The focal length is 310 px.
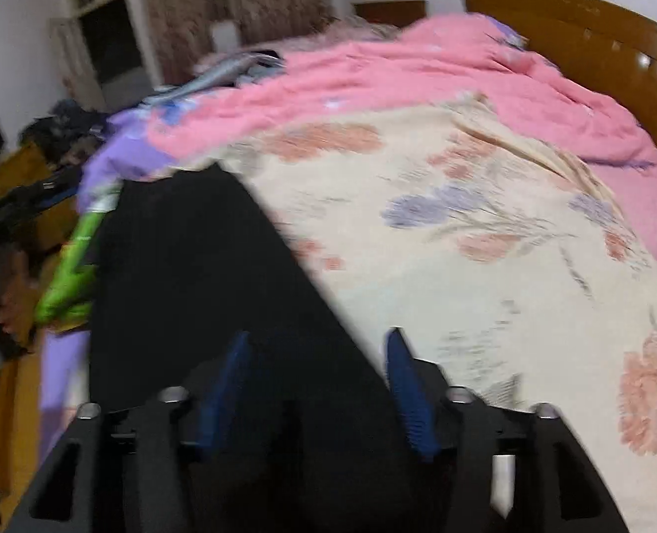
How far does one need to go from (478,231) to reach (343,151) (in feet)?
0.632

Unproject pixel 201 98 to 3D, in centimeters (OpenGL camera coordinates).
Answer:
(-33.4, 44.5, -67.0)

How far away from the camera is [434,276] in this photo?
0.747ft

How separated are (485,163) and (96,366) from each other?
1.521ft

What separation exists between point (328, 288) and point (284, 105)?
21.78 inches

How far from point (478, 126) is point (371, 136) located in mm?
174

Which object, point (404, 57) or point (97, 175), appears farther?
point (404, 57)

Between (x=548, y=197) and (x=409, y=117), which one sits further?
(x=409, y=117)

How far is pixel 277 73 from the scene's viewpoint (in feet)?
2.445

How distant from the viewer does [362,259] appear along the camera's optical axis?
25.1cm

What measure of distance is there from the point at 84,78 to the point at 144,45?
89.0cm

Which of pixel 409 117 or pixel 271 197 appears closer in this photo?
pixel 271 197

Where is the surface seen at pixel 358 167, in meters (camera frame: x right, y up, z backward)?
(0.035, 0.115, -0.340)

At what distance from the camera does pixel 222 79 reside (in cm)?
70.8

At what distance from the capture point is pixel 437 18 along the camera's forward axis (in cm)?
113.4

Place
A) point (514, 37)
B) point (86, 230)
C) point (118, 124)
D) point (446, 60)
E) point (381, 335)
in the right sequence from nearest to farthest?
1. point (381, 335)
2. point (86, 230)
3. point (118, 124)
4. point (446, 60)
5. point (514, 37)

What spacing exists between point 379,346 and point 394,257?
0.273 ft

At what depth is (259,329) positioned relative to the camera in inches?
7.69

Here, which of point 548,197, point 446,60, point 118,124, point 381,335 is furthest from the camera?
point 446,60

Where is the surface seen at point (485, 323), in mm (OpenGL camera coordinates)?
(110, -40, -191)

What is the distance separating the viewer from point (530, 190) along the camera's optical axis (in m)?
0.290

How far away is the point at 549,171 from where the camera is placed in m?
0.317

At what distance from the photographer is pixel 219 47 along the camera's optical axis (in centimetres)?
298.3
